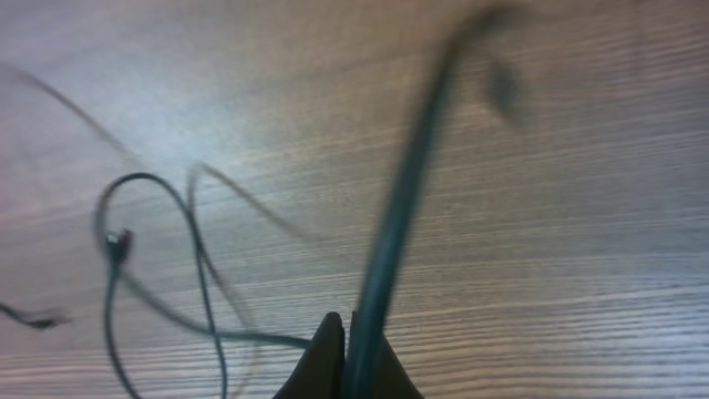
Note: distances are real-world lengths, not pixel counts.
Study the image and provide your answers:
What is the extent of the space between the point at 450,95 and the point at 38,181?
0.333 metres

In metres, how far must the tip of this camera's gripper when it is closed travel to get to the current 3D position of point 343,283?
0.163

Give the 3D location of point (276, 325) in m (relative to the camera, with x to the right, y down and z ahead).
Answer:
(-0.057, 0.097, 0.273)

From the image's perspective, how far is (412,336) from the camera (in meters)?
0.252

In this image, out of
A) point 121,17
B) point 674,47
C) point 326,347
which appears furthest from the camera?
point 121,17

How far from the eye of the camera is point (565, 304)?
0.745 feet

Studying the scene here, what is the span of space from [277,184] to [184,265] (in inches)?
4.10

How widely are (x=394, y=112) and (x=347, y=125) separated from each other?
0.032 meters

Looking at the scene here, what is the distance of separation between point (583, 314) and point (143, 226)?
320mm

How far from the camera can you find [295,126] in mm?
243

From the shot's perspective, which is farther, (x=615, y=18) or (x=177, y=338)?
(x=177, y=338)

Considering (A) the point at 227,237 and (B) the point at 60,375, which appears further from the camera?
(B) the point at 60,375

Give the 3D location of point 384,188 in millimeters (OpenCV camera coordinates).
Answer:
(23, -6, 238)

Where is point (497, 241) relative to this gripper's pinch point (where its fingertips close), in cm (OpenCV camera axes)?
(9.4, -0.8, 13.4)

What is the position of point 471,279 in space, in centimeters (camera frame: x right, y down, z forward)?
(8.0, 5.4, 23.7)

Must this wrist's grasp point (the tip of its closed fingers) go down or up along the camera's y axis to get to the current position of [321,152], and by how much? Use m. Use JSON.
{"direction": "up", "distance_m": 0.066}

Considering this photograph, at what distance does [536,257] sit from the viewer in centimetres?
22.6

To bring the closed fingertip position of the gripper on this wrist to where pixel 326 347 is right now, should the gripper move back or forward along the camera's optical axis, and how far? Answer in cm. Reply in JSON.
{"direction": "back", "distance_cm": 2.4}

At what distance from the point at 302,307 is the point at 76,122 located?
227 millimetres

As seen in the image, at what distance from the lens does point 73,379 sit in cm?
32.8

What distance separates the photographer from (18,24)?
0.273 metres

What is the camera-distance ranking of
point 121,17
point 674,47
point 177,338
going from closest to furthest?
point 674,47 → point 121,17 → point 177,338

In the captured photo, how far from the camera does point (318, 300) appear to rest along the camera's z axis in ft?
0.861

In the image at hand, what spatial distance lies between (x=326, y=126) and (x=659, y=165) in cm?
19.8

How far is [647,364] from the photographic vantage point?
8.79 inches

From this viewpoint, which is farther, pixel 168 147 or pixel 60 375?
pixel 60 375

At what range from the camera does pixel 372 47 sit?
0.224 m
